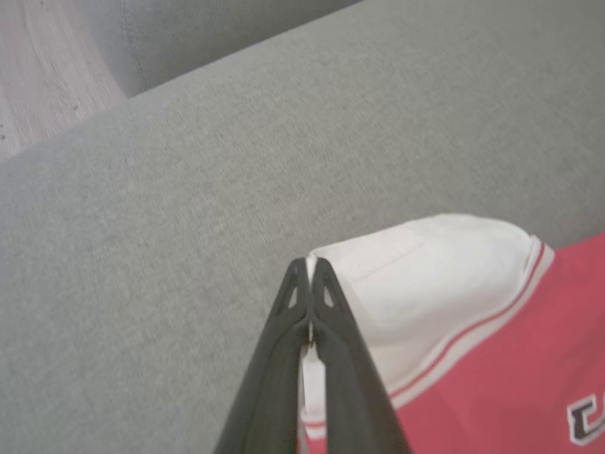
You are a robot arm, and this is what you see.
Work out how far point (145, 132) is from the camera's viewpoint. I need it in cm.
23.0
Estimate how far from the lens point (552, 367) is. I need it in cm.
16.3
How much greater is the camera distance to point (187, 110) than to point (251, 221) in cm?
4.1
What's the camera's distance to point (482, 36) in cm?
25.1
Is it more than 37 cm from the camera to point (507, 381)? (Y/N)
N.
At what distance from the camera does point (200, 17) appear in cm?
35.1
